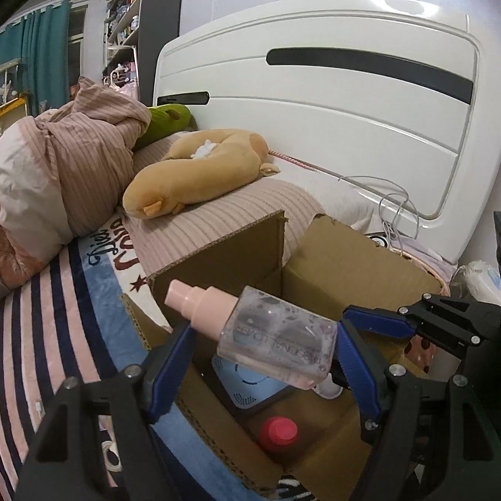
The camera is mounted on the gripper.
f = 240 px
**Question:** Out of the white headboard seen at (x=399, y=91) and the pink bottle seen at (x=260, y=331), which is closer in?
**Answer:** The pink bottle

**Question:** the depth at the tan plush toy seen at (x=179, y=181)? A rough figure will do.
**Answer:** Around 38cm

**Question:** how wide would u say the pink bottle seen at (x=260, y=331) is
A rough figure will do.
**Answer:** Around 4cm

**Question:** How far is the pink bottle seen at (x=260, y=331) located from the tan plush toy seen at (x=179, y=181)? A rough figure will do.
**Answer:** Around 35cm

